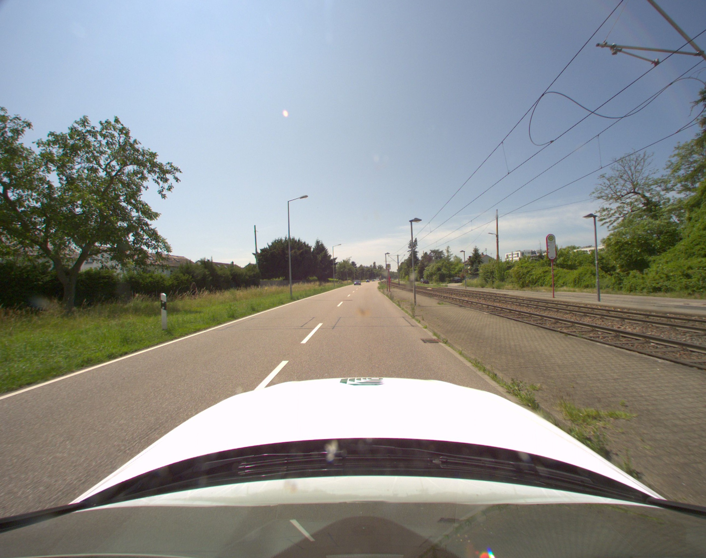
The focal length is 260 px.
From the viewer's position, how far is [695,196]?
21653mm

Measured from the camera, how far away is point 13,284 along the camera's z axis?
13001 millimetres

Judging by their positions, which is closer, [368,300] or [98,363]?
[98,363]

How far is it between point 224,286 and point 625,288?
37.3m

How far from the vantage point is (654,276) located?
17.0 meters

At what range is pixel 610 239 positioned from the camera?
1038 inches

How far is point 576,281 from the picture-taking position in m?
23.3

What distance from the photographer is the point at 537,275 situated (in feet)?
93.3

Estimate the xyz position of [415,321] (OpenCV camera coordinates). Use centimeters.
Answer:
(214, 161, 989)

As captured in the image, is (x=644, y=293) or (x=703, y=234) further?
(x=703, y=234)

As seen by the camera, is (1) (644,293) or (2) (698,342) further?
(1) (644,293)

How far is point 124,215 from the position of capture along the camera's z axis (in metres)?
14.0

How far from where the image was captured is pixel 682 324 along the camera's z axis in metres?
8.02

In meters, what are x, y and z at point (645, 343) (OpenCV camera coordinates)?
(6.69, 1.52, 6.15)

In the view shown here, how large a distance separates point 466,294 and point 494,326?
63.3 ft

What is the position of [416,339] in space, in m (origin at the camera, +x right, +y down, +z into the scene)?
(1.53, 1.59, 6.87)

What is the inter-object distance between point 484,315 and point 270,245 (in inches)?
2143

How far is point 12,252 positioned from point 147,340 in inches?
596

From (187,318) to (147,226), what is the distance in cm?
968

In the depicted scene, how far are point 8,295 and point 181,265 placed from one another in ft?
45.1

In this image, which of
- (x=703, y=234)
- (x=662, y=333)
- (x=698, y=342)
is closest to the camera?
(x=698, y=342)

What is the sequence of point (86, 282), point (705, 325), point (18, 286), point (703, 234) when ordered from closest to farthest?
point (705, 325)
point (18, 286)
point (86, 282)
point (703, 234)

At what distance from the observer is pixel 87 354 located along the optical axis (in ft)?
18.2
